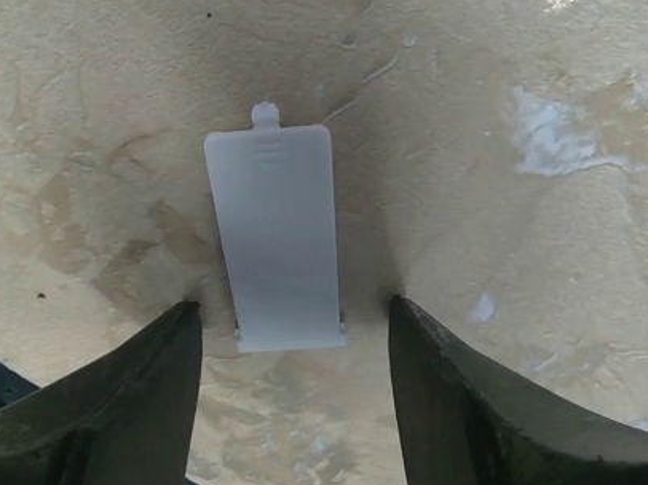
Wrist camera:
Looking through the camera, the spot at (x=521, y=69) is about 113 millimetres away.
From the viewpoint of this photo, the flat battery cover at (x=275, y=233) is 134 millimetres away.
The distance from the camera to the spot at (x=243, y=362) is 161 millimetres.
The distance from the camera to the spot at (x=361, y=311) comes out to 151 millimetres.
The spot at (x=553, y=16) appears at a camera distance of 107 millimetres.
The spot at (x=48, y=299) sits 144 millimetres from the camera.
